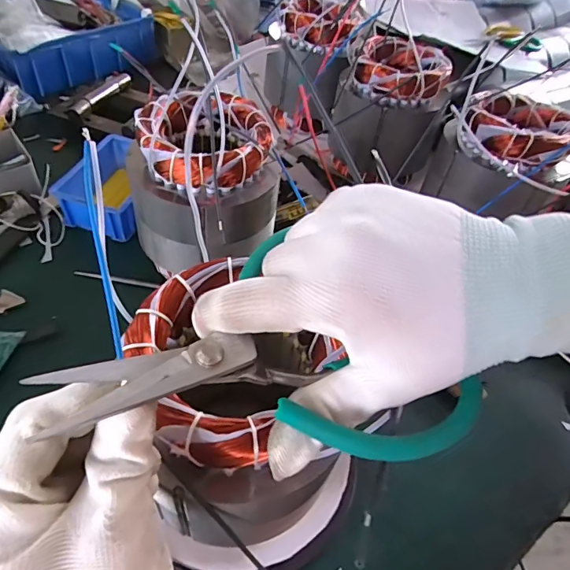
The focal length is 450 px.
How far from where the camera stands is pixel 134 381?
0.174 metres

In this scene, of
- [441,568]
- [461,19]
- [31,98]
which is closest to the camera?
[441,568]

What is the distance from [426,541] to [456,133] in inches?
17.05

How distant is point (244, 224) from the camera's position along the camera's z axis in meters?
0.457

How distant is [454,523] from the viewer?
39.7 cm

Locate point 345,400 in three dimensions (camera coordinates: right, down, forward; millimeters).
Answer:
(24, 46, 179)

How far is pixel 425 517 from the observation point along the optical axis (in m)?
0.396

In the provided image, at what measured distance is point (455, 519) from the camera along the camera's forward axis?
1.308 feet

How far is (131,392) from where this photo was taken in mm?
172

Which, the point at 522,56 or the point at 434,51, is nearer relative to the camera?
the point at 434,51

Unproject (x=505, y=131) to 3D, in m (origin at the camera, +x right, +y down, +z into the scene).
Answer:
(0.245, -0.170, 0.497)

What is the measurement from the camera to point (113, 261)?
54.5cm

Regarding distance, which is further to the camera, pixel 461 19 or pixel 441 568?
pixel 461 19

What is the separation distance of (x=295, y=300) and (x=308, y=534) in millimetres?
269

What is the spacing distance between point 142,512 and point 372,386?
0.329 feet

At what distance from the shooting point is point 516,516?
1.329 ft

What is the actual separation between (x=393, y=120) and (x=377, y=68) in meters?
0.070

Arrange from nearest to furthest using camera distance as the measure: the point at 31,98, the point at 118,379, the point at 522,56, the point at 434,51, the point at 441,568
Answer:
the point at 118,379
the point at 441,568
the point at 434,51
the point at 31,98
the point at 522,56

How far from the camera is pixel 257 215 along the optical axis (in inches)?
17.99

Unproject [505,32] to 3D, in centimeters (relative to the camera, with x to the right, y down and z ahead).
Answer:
(40.5, -46.3, 82.0)

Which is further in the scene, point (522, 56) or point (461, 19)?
point (461, 19)

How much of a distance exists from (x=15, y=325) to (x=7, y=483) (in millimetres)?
350

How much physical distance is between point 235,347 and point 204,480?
10.8cm
